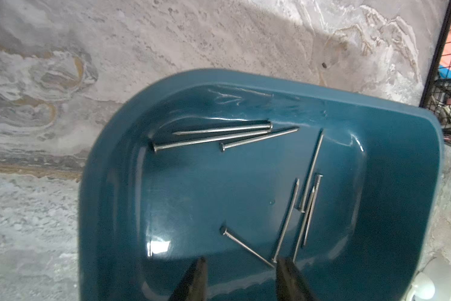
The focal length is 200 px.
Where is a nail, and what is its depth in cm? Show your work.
Pixel: (295, 189)
Edge pixels: (273, 262), (299, 179)
Size in the image = sqrt((299 - 273)**2 + (262 - 179)**2) = 87 px
Actual size ~ 7.5 cm
Distance = focal length * actual size / size in the image = 200 * 7.5 / 87 = 17.2 cm
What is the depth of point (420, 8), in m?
0.218
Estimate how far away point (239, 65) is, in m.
0.146
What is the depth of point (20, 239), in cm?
11.1
